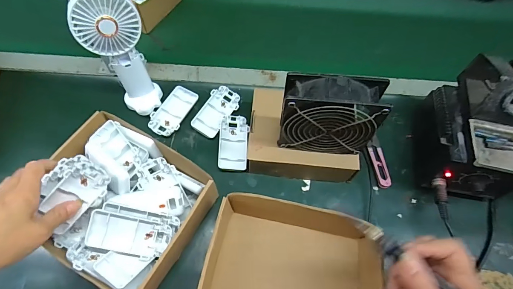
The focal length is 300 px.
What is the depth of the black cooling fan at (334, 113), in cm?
39.1
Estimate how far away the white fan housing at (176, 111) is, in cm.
51.4
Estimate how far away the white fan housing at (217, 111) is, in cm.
51.6
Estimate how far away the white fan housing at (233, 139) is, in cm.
49.0
